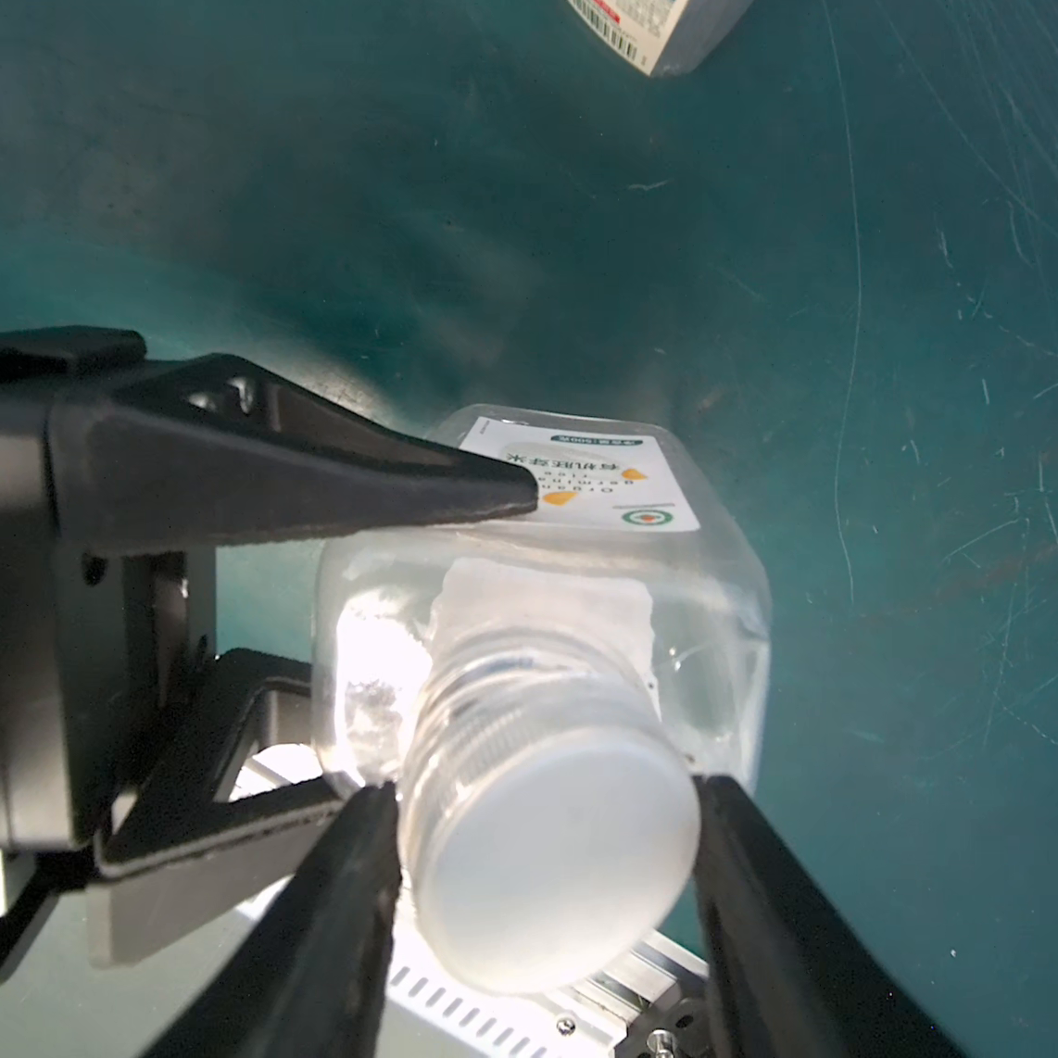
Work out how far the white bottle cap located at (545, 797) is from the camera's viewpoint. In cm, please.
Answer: Around 7.8 cm.
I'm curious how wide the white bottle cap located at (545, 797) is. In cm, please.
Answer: Around 3.8 cm.
